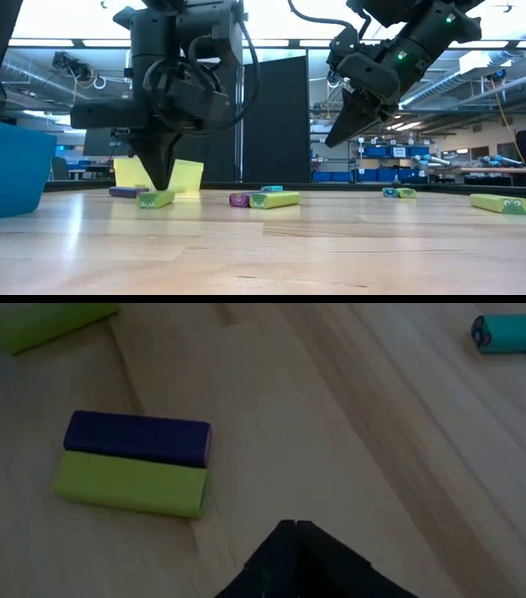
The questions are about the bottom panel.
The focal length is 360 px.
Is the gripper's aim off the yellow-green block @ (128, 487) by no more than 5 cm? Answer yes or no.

no

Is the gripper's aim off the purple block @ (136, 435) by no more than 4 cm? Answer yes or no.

no

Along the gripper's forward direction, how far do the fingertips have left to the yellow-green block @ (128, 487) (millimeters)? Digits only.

69

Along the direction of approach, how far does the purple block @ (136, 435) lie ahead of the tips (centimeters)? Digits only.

8.9

